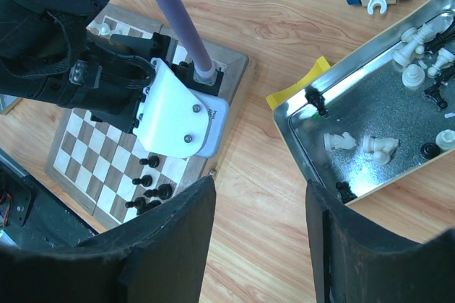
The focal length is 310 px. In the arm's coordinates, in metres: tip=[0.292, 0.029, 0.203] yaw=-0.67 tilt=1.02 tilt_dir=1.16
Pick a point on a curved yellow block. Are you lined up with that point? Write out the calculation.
Curved yellow block: pixel (275, 99)
Where the gripper would land, going straight down: (337, 180)
Error right in the image: about -0.060 m
Error up in the image: about 0.087 m
Image right, in the arm's axes = (cos(yaw), sin(yaw)) = (cos(-0.67), sin(-0.67)) = (0.784, -0.621)
Image up, in the arm's axes = (-sin(yaw), cos(yaw)) = (0.621, 0.784)
Move = error right * image right + error up * image up = -0.060 * (0.784, -0.621) + 0.087 * (0.621, 0.784) = (0.007, 0.105) m
Goal = tip + move = (0.292, 0.029) + (0.007, 0.105) = (0.299, 0.134) m
Distance to move = sqrt(0.007^2 + 0.105^2) = 0.105 m
Lined up (within 0.02 m)? 0.105 >= 0.02, so no
